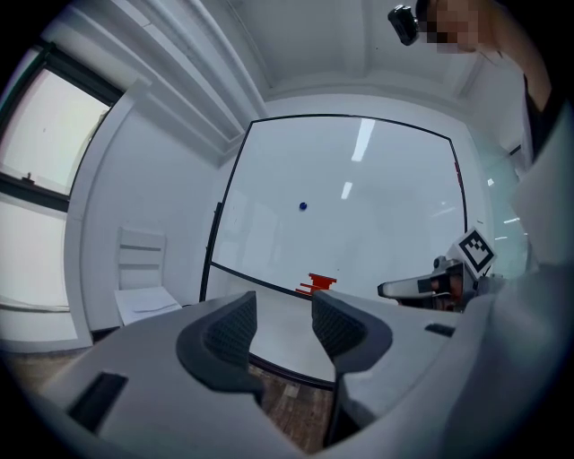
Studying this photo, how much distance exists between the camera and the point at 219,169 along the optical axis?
4.190 feet

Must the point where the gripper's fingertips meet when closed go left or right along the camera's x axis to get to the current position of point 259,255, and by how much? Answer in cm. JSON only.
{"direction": "left", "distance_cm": 12.3}

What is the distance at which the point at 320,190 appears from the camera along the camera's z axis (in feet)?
1.804

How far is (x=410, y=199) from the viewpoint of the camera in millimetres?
439

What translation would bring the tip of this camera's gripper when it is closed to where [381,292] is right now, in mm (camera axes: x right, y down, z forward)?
(146, 53, 71)

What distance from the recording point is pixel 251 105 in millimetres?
888

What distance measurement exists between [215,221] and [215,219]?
1.4cm

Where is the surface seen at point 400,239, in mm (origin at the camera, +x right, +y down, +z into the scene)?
(435, 50, 429)

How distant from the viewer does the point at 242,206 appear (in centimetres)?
64.8

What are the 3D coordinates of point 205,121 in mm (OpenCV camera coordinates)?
(-748, -982, 971)

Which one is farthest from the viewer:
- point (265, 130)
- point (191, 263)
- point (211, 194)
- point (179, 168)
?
point (211, 194)

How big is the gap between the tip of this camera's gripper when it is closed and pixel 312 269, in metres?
0.421

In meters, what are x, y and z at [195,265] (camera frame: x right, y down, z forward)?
(-0.847, 0.365, 1.104)

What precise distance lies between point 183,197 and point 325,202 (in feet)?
3.648

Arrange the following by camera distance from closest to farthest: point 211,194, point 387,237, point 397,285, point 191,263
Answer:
point 397,285 → point 387,237 → point 191,263 → point 211,194

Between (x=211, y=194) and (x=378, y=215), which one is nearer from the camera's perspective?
(x=378, y=215)

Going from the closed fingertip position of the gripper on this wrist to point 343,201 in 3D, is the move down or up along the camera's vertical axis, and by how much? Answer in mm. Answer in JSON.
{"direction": "up", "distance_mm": 155}

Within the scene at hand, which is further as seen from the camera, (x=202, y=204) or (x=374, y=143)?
(x=202, y=204)

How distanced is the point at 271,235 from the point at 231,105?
3.928 feet

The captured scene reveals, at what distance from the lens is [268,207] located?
605 millimetres

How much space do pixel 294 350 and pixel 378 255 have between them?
84.0 centimetres

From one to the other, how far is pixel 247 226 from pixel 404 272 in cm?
67.9

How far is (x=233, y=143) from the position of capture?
1.315 meters

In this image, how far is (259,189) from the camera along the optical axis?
2.089 feet

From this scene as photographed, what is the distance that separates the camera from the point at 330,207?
1.729 feet

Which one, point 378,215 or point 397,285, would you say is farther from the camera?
point 378,215

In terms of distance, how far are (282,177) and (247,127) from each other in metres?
1.030
